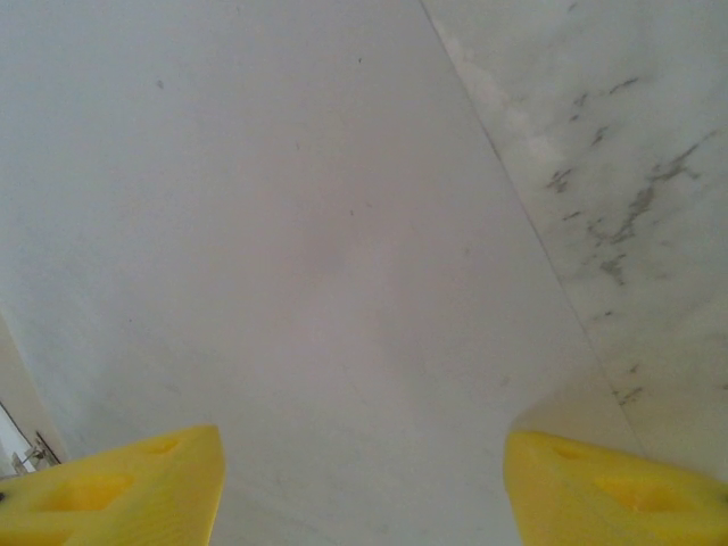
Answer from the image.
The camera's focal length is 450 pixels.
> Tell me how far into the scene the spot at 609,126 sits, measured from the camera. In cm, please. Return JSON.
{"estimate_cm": 6.1}
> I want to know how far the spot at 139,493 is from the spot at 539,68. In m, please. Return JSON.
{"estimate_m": 0.084}
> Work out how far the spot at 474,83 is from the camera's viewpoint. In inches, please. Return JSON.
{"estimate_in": 2.7}
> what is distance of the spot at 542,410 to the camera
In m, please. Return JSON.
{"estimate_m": 0.084}
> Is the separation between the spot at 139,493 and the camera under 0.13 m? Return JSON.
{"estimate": true}
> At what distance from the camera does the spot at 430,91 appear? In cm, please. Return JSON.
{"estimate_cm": 7.3}
